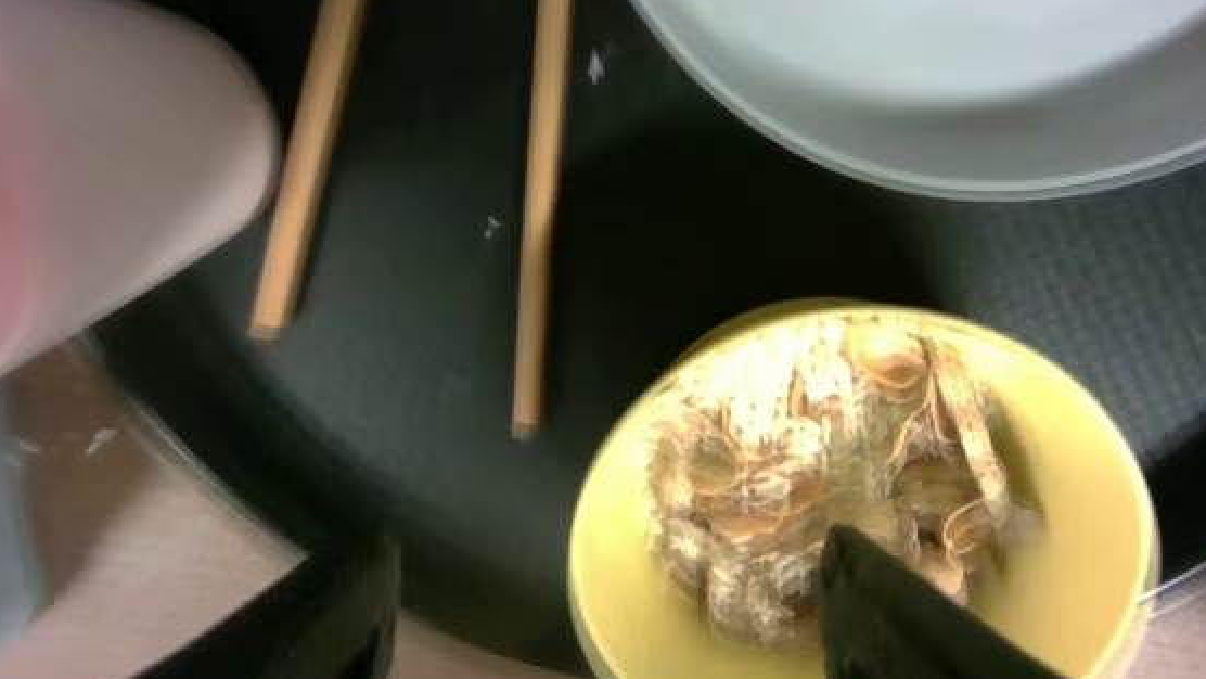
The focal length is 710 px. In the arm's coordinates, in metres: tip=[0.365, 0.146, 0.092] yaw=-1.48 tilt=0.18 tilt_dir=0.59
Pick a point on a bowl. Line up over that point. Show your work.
Bowl: pixel (1066, 604)
Where the gripper would land: (637, 329)
Error right in the image ≈ 0.100 m
Error up in the image ≈ -0.049 m
Image right, in the arm's axes = (cos(yaw), sin(yaw)) = (cos(-1.48), sin(-1.48)) = (0.091, -0.996)
Image up, in the arm's axes = (-sin(yaw), cos(yaw)) = (0.996, 0.091)
Move = error right × image right + error up × image up = 0.100 × (0.091, -0.996) + (-0.049) × (0.996, 0.091) = (-0.040, -0.104) m
Goal = tip + move = (0.365, 0.146) + (-0.040, -0.104) = (0.325, 0.042) m
Distance to move = √((-0.040)² + (-0.104)²) = 0.111 m
Already lined up (within 0.02 m)? 0.111 ≥ 0.02, so no
